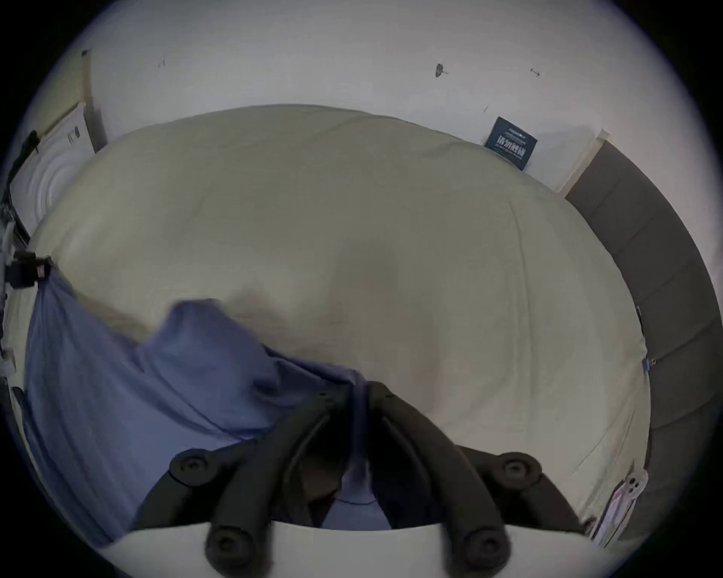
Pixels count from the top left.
1. Report the point-to-point distance between point (265, 119) and point (229, 428).
A) 53.5 cm
B) 24.8 cm
A
2. Report the point-to-point distance between point (248, 277) and point (425, 435).
A) 20.7 cm
B) 7.5 cm
C) 10.5 cm
D) 14.8 cm
D
3. Report the point-to-point distance between point (464, 351) and point (411, 150).
A) 15.8 cm
B) 72.1 cm
C) 7.4 cm
D) 33.7 cm
D
4. camera to point (265, 119) distance pls
A) 94.0 cm
B) 34.1 cm
C) 56.6 cm
B
5. Of point (425, 435) and point (411, 150), which has the smaller depth?
A) point (411, 150)
B) point (425, 435)
B
6. Does point (248, 277) fall at a range of less than 24 cm from the camera?
A) Yes
B) No
A
7. Hey, which is nearer the camera, point (464, 351) or point (229, 428)?
A) point (229, 428)
B) point (464, 351)
A
